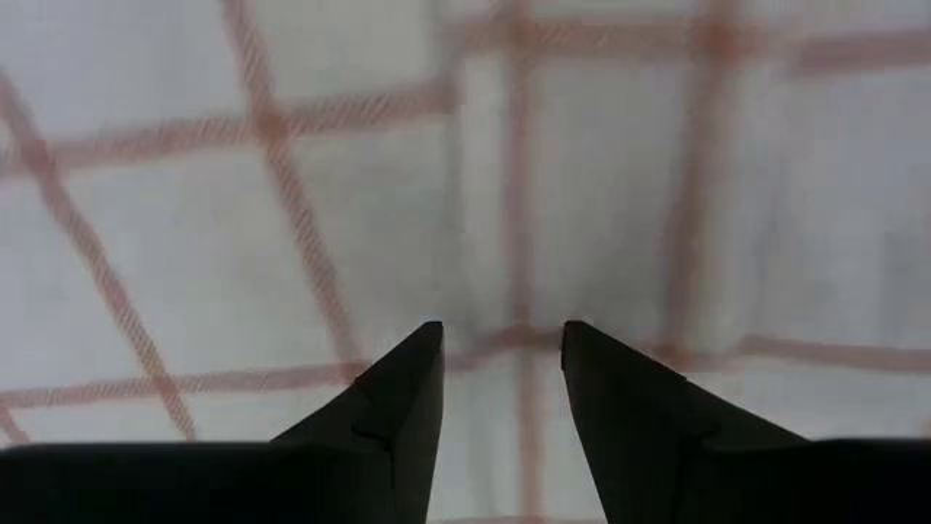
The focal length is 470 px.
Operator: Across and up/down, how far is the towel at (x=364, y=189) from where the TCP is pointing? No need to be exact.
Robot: 31 millimeters to the left, 36 millimeters up
